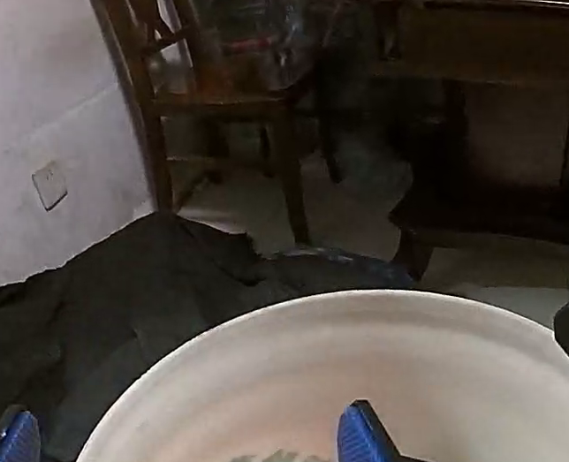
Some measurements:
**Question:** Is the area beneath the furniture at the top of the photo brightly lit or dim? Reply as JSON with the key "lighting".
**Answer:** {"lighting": "dim"}

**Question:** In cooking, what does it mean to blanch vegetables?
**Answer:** It means boiling them briefly and then cooling them quickly in ice water.

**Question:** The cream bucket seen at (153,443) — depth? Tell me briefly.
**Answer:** It's about 24.1 centimeters away.

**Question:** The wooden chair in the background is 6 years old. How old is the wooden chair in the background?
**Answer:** The wooden chair is 6 years old.

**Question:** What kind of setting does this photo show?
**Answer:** Indoors, in a furnished room

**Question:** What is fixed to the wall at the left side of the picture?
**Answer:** It is a small, pale, square plate that looks like a wall socket or switch.

